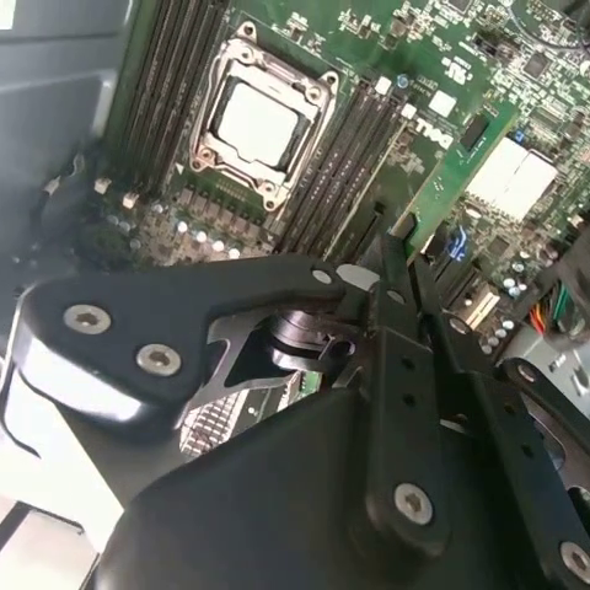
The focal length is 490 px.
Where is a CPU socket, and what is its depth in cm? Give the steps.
Position in the image: (263, 119)
Opposite edges: (226, 175), (287, 64)
Span in pixels = √((287 - 226)² + (175 - 64)²) = 127 px
Actual span ≈ 8.3 cm
Distance from the camera = focal length × actual span / span in pixels = 490 × 8.3 / 127 = 32.0 cm
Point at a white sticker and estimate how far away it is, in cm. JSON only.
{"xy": [1, 21], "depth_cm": 19.8}
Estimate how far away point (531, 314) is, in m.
0.343
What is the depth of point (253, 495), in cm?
6.4
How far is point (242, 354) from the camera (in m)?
0.109
